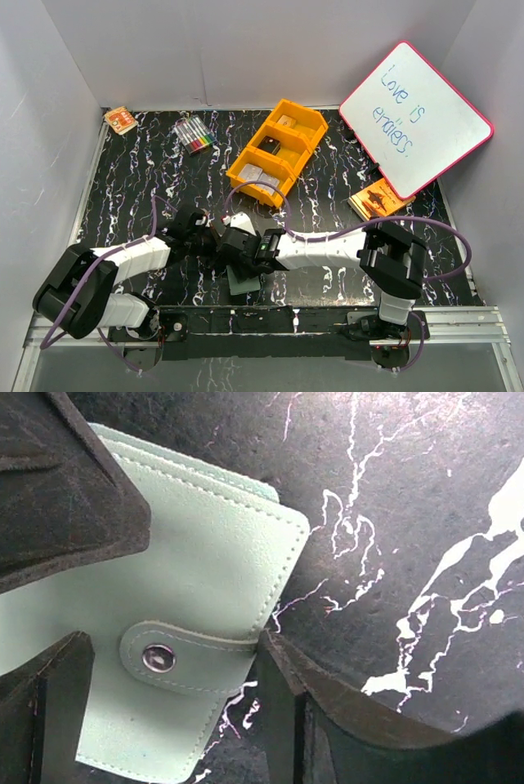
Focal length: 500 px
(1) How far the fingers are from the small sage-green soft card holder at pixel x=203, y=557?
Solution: 2.8 centimeters
